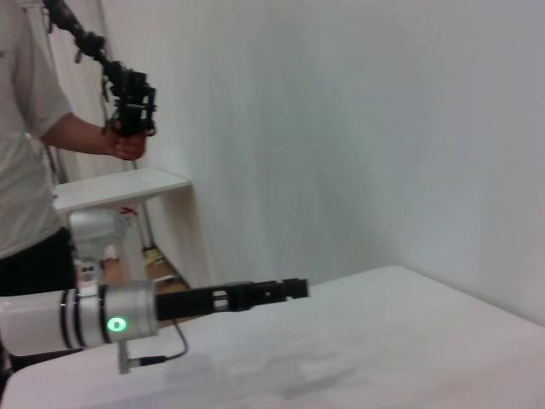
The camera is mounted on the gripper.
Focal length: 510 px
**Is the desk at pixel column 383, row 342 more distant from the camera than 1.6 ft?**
yep

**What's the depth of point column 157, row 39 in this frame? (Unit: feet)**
approx. 6.2 ft

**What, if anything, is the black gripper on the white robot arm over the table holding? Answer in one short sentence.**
It does not appear to be holding anything.

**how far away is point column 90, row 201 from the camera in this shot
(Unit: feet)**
approx. 5.9 ft

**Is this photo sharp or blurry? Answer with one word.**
Blurry

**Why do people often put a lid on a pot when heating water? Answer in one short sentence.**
A lid keeps the heat in, so the water boils faster.

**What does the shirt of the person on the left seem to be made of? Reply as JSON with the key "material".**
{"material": "fabric"}

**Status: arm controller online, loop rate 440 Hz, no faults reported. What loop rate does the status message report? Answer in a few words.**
440 Hz

